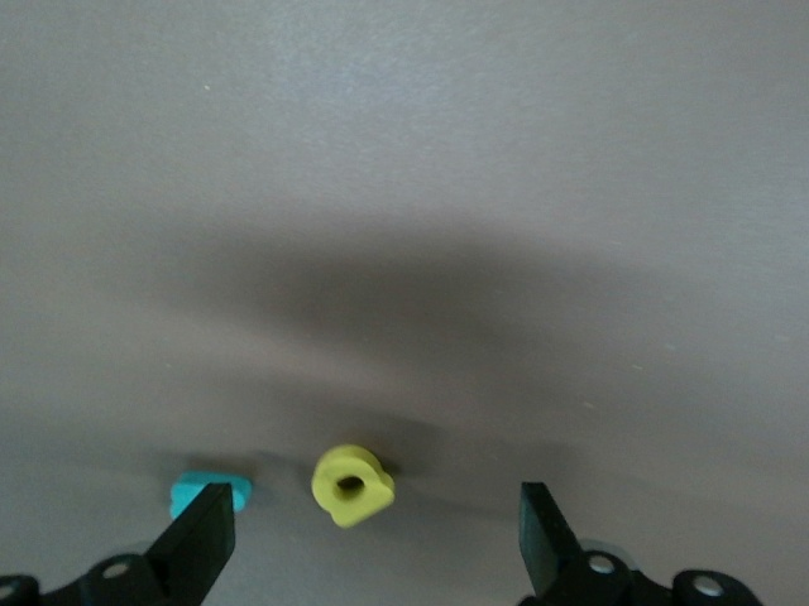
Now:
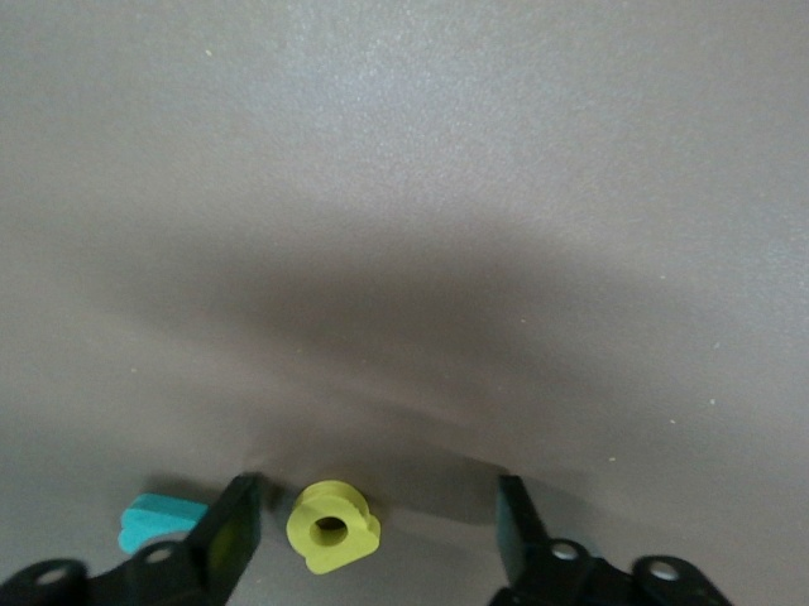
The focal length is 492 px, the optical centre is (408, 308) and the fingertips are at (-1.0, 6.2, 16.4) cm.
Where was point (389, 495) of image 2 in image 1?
[399, 454]
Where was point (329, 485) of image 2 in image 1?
[346, 448]
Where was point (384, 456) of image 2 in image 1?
[392, 420]
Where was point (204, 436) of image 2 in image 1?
[232, 416]
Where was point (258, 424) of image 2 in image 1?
[277, 402]
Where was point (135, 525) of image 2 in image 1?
[183, 497]
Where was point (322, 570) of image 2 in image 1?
[347, 523]
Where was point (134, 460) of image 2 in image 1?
[171, 441]
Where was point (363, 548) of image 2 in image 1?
[380, 502]
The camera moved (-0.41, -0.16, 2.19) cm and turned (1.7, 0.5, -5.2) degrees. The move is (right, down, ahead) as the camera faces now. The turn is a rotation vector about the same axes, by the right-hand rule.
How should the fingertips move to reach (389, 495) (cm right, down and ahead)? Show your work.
Same point in image 1: (399, 454)
Lens distortion: small
Corrected for the turn = (399, 454) rotated by (-1.7, -0.5, 5.2) degrees = (381, 468)
Parallax in y = 468 - 495 = -27 px
Pixels from centre = 468 - 308 = 160 px
Depth = (focal length · move down - pixels from centre · move ahead) / parallax = (492 · (-0.16) - 160 · 2.19) / (-27) = (-78.72 - 350.4) / (-27) = -429.12 / (-27) = 15.9 cm
Right of the camera = (x - centre x) · depth / focal length = (389 - 408) · 15.9 / 492 = -0.6 cm
Down from the camera = (y - centre y) · depth / focal length = (495 - 308) · 15.9 / 492 = 6.0 cm
Offset = (right, down, depth) - fingertips = (-0.6, 6.0, 15.9) - (-1.0, 6.2, 16.4) = (0.4, -0.2, -0.5) cm
Between the fingers? yes
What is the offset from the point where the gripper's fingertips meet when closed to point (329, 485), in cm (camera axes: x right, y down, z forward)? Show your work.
Same point in image 1: (346, 448)
Lens distortion: small
Corrected for the turn = (346, 448) rotated by (-1.7, -0.5, 5.2) degrees = (328, 458)
Parallax in y = 458 - 485 = -27 px
Pixels from centre = 458 - 308 = 150 px
Depth = (focal length · move down - pixels from centre · move ahead) / parallax = (492 · (-0.16) - 150 · 2.19) / (-27) = (-78.72 - 328.5) / (-27) = -407.22 / (-27) = 15.1 cm
Right of the camera = (x - centre x) · depth / focal length = (329 - 408) · 15.1 / 492 = -2.4 cm
Down from the camera = (y - centre y) · depth / focal length = (485 - 308) · 15.1 / 492 = 5.4 cm
Offset = (right, down, depth) - fingertips = (-2.4, 5.4, 15.1) - (-1.0, 6.2, 16.4) = (-1.4, -0.8, -1.3) cm
Between the fingers? yes
